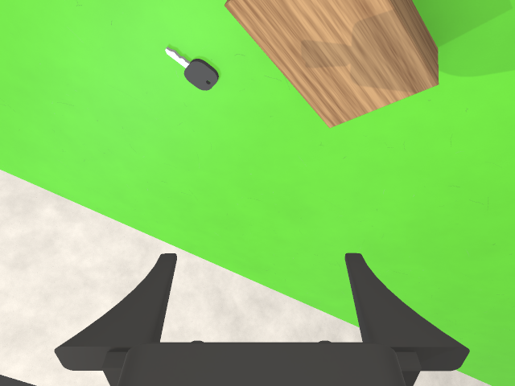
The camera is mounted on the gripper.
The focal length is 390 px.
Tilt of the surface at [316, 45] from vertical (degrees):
90°
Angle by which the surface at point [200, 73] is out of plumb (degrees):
90°
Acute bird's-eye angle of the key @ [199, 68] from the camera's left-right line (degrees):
38°
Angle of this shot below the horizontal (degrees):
33°
